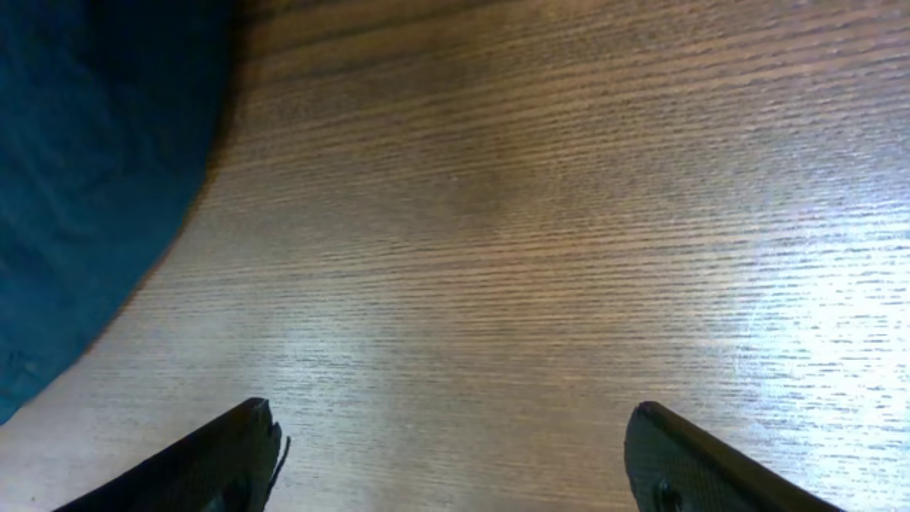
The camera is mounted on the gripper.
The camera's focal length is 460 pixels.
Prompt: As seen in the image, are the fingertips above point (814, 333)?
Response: No

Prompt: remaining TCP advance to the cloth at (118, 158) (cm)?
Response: 8.9 cm

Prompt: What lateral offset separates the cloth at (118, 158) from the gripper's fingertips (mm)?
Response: Left: 119 mm

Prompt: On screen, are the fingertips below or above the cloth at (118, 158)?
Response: Below

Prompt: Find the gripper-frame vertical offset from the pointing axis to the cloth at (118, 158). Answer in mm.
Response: Up: 35 mm

